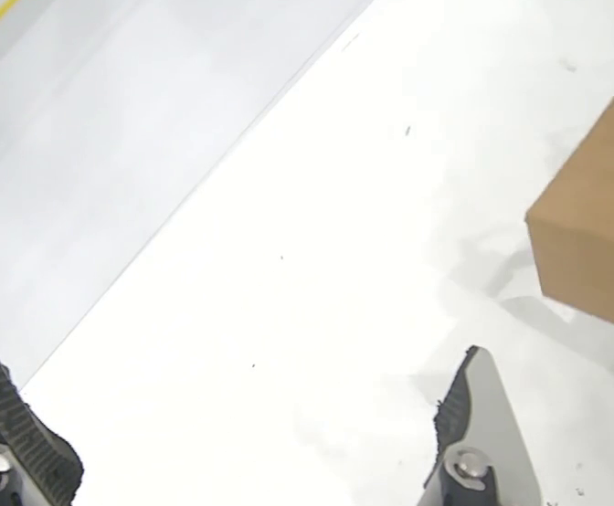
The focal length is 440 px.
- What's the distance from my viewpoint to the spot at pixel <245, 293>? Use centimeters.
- Close to 42.4 cm.
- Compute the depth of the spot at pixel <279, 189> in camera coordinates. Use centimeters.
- The camera is 47.2 cm from the spot at pixel <279, 189>.
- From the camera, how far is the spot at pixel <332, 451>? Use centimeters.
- Roughly 34.1 cm.
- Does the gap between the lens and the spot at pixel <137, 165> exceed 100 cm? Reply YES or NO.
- YES.
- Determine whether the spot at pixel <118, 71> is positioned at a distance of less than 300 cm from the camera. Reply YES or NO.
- YES.
